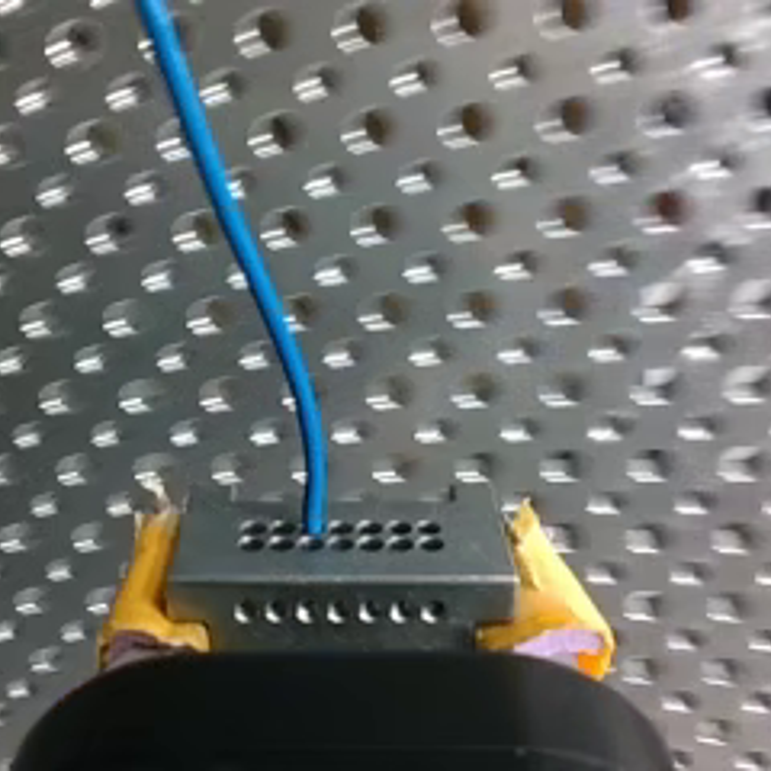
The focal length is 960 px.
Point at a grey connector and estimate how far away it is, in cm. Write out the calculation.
Position in the image: (348, 592)
Endpoints: (171, 569), (512, 565)
Size in the image = sqrt((512 - 171)**2 + (569 - 565)**2) = 341 px
True size ~ 4.1 cm
Depth = focal length * true size / size in the image = 960 * 4.1 / 341 = 11.5 cm
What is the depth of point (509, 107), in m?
0.199
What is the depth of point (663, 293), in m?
0.212
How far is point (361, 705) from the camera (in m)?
0.079
